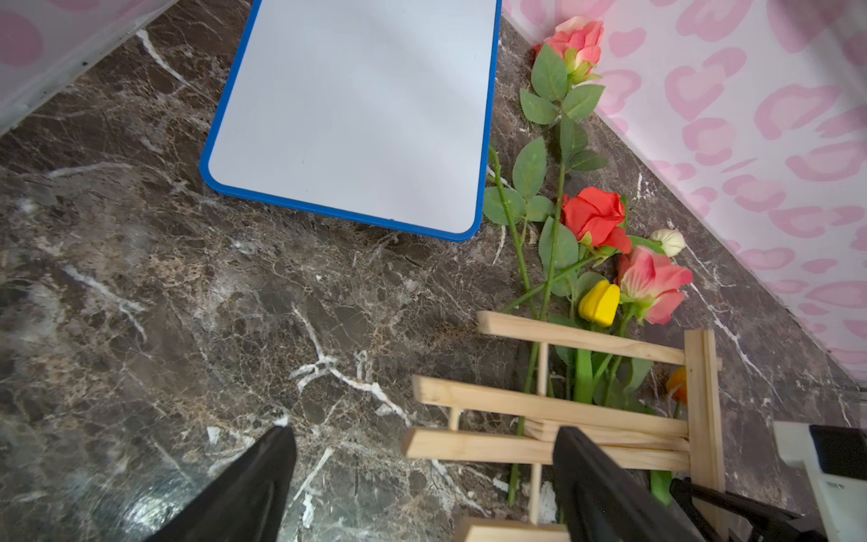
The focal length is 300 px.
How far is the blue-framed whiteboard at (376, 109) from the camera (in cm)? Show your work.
Physical span ≈ 21.3 cm
Endpoints: (222, 92), (490, 122)
Span in pixels = sqrt((490 - 222)^2 + (122 - 92)^2) = 270 px
Depth = focal length * physical span / span in pixels = 300 * 21.3 / 270 = 23.7 cm
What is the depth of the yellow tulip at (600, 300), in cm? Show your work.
Physical span ≈ 4.1 cm
Endpoints: (592, 321), (608, 282)
Span in pixels = sqrt((608 - 592)^2 + (321 - 282)^2) = 42 px
Depth = focal length * physical span / span in pixels = 300 * 4.1 / 42 = 29.3 cm
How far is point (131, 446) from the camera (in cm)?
18.2
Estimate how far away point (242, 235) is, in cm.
22.4
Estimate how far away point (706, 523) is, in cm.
27.6
